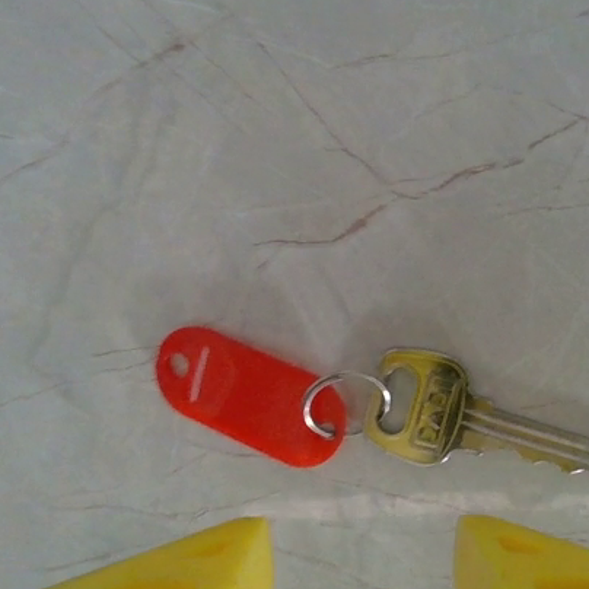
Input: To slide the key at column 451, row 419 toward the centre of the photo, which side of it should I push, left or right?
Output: Right
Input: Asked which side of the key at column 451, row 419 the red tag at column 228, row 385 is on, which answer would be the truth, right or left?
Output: Left
